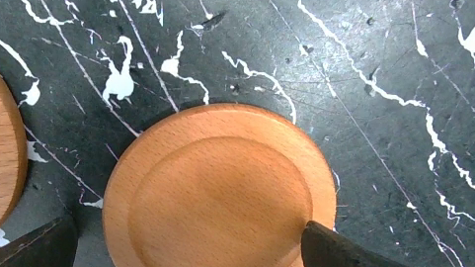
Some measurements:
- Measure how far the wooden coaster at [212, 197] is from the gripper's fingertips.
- 1.7 centimetres
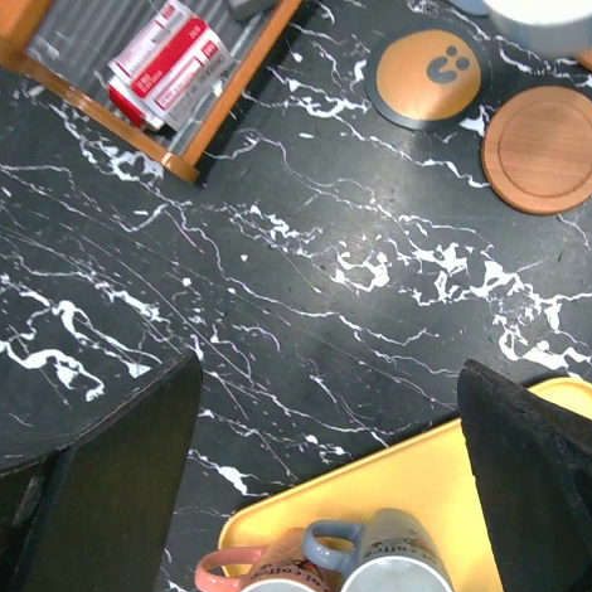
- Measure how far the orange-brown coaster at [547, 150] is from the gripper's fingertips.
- 28.2 centimetres
